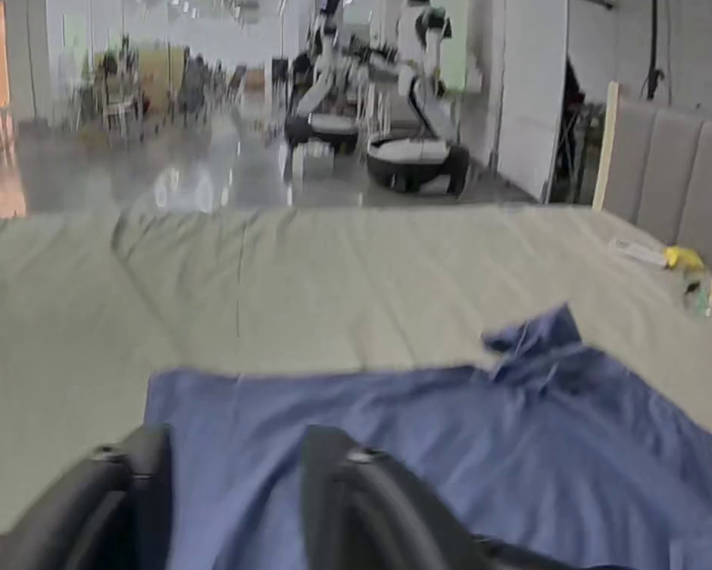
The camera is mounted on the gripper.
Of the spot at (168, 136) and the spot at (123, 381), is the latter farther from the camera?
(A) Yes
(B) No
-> B
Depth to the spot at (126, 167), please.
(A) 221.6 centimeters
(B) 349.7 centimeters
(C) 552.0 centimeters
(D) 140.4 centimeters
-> B
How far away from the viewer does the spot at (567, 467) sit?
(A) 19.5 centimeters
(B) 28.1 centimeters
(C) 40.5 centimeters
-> C
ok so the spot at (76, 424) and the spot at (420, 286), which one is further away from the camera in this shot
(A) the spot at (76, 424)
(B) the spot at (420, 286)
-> B
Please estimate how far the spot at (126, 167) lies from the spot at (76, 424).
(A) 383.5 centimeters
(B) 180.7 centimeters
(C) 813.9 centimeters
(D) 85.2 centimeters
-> A
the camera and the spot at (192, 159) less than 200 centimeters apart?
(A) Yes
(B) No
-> B
